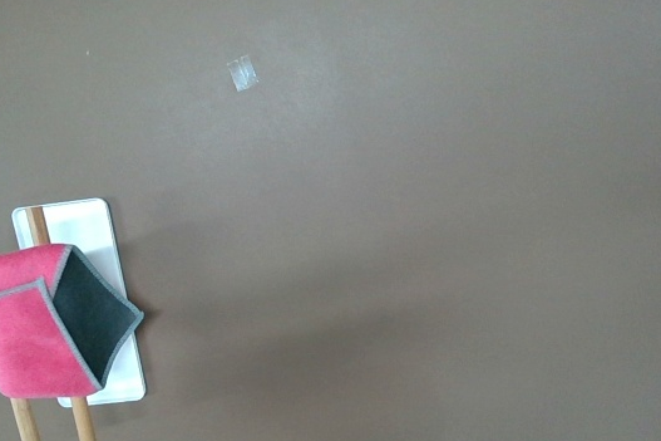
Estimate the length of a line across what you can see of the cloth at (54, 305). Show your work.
Real size ≈ 14.6 cm
Edge pixels: (42, 245), (72, 396)
Size in the image = √((72 - 42)² + (396 - 245)²) = 154 px
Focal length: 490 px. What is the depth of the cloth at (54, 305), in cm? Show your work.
Distance from the camera = focal length · real size / size in the image = 490 · 14.6 / 154 = 46.5 cm
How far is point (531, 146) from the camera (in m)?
0.519
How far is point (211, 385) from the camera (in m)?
0.582
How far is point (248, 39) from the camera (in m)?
0.500
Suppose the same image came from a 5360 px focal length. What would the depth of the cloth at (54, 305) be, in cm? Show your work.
Distance from the camera = focal length · real size / size in the image = 5360 · 14.6 / 154 = 508.2 cm
